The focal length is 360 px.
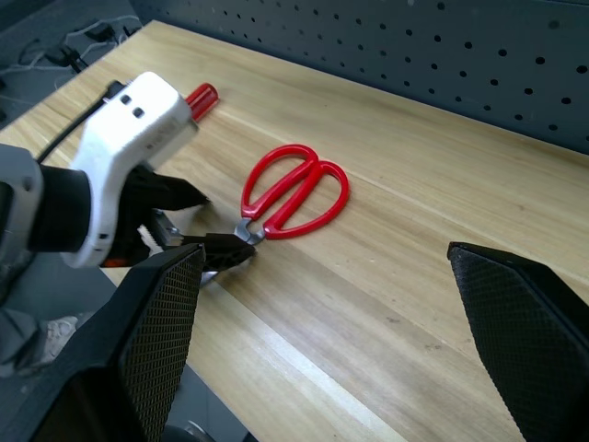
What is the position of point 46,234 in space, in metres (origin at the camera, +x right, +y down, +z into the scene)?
(-0.128, 0.007, 0.189)

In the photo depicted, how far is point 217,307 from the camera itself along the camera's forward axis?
0.26 metres

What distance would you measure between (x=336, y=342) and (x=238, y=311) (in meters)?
0.07

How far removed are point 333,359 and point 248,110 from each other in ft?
0.86

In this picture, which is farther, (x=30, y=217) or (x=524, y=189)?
(x=524, y=189)

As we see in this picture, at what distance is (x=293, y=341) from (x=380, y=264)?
78 millimetres

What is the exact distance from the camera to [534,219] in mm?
243

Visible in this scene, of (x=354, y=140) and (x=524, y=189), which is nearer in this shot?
(x=524, y=189)

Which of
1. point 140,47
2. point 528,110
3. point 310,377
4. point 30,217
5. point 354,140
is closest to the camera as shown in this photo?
point 30,217

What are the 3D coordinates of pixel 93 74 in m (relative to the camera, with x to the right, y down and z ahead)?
(-0.281, -0.210, 0.513)

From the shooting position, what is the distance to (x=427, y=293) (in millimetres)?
232

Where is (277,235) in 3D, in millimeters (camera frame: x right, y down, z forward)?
(-10, 11, 279)

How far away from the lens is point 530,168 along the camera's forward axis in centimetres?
26.3

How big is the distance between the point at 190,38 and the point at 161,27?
0.08m

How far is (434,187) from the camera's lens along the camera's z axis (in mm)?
273

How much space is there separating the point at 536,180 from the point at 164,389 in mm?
280

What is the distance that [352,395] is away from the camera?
0.21 m

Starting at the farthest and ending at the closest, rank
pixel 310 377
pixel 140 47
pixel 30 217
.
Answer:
pixel 140 47
pixel 310 377
pixel 30 217

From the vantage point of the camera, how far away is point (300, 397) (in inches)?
8.50

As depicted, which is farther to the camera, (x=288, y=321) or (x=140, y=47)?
(x=140, y=47)

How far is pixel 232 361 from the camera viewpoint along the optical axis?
23.6 centimetres

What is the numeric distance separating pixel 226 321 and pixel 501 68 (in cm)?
26.2

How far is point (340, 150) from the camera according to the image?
0.32m
